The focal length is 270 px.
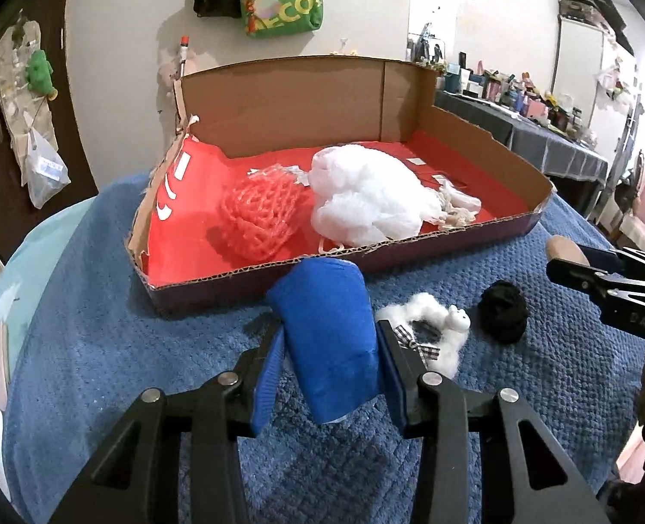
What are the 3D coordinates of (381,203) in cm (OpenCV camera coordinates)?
(3.8, -3.7, 16.5)

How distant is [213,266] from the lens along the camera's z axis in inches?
7.28

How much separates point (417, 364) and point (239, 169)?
0.31 metres

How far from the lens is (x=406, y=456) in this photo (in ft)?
0.34

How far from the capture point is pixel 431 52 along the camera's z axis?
2.64 m

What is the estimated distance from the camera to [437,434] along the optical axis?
51 millimetres

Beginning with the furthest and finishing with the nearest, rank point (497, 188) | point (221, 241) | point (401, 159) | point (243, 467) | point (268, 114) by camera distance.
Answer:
1. point (401, 159)
2. point (268, 114)
3. point (497, 188)
4. point (221, 241)
5. point (243, 467)

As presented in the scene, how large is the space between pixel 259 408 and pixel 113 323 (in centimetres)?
16.2

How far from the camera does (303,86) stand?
299 millimetres

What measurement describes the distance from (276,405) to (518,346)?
0.17 meters

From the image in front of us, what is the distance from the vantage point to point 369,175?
0.544 feet

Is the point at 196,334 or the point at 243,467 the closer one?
the point at 243,467

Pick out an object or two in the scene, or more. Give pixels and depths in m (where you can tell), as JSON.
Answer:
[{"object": "cardboard box", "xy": [262, 283], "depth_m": 0.155}, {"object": "blue blanket", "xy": [116, 330], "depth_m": 0.147}, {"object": "blue soft roll", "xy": [327, 330], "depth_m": 0.105}, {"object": "orange net", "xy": [258, 218]}]

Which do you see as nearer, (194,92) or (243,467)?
(243,467)

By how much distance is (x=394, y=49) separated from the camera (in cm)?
95.1

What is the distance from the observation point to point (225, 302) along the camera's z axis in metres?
0.16

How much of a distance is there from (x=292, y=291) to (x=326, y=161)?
10.1cm

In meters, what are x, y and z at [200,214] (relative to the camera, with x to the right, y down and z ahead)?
(-0.109, -0.042, 0.217)
